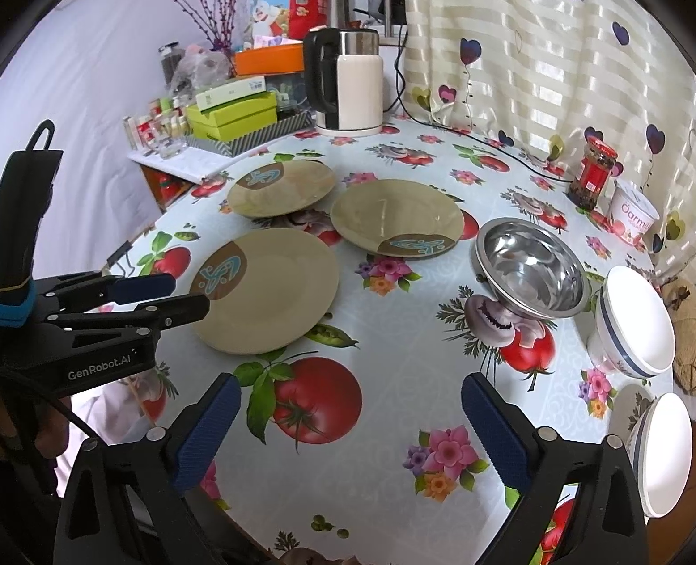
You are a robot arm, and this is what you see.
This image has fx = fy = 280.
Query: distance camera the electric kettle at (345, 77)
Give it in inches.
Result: 16.1 inches
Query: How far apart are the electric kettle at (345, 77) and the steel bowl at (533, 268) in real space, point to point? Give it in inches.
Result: 17.7 inches
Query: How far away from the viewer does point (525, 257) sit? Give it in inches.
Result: 9.8 inches
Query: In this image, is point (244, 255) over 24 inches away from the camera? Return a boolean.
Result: false
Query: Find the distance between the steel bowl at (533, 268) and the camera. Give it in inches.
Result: 9.7 inches
